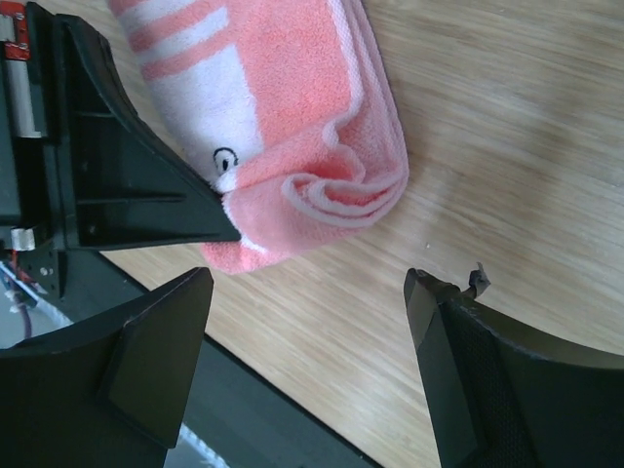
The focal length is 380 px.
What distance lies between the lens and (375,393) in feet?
0.730

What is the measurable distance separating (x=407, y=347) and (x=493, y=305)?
5.2cm

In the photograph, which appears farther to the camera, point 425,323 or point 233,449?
point 233,449

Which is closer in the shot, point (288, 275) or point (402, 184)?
point (402, 184)

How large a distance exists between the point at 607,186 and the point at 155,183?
0.633 ft

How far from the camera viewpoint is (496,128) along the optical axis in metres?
0.152

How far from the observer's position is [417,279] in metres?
0.136

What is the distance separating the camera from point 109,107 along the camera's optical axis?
0.164m

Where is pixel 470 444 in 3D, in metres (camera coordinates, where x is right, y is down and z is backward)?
(0.036, 0.049, -0.087)

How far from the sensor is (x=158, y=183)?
189 millimetres

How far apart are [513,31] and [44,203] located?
0.203m

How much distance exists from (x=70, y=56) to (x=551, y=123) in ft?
0.640

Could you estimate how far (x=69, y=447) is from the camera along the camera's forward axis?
0.069 metres

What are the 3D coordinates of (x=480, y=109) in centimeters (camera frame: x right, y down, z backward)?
(6.7, -5.0, -15.3)

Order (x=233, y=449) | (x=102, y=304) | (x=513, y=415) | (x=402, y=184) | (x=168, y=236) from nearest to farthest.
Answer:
(x=513, y=415), (x=402, y=184), (x=168, y=236), (x=233, y=449), (x=102, y=304)

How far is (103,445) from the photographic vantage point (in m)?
0.079

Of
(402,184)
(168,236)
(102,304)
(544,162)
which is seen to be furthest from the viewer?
(102,304)

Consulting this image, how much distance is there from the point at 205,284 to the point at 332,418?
0.502 ft

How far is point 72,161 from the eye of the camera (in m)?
0.165

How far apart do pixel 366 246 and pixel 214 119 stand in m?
0.104

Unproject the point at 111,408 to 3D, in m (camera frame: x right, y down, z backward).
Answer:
(-0.043, 0.037, -0.081)

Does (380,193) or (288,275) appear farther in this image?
(288,275)

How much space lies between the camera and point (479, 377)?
86mm
